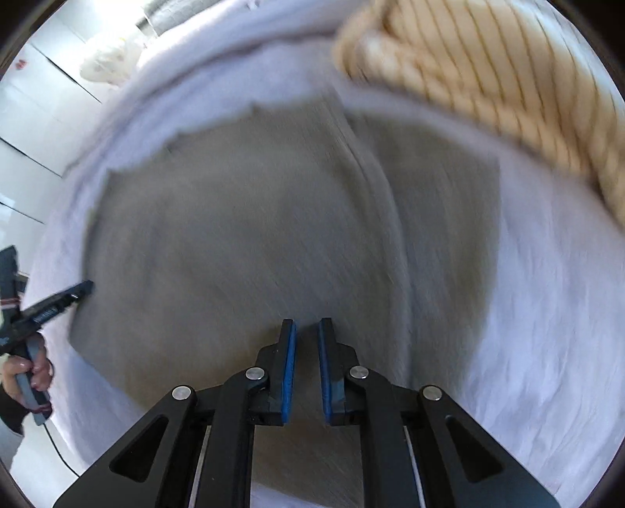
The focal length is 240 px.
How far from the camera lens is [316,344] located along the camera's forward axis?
11.4cm

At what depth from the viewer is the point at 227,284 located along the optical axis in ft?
0.434

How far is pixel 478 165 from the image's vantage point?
103mm

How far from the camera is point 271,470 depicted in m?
0.100

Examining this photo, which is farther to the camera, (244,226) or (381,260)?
(244,226)

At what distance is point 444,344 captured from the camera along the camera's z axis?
9.4cm

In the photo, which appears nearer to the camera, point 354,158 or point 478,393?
point 478,393

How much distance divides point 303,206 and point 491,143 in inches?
5.05

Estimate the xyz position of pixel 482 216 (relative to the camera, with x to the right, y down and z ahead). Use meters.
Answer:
(0.092, -0.026, 0.099)

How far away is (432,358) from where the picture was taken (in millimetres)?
95

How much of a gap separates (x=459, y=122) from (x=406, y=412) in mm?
159

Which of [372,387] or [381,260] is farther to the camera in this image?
[381,260]

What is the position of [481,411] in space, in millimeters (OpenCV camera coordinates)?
(88, 73, 80)

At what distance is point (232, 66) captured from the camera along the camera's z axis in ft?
0.793

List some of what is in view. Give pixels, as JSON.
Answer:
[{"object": "white wardrobe", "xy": [35, 117]}]

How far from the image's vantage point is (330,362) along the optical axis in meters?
0.081

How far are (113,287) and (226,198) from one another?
152mm
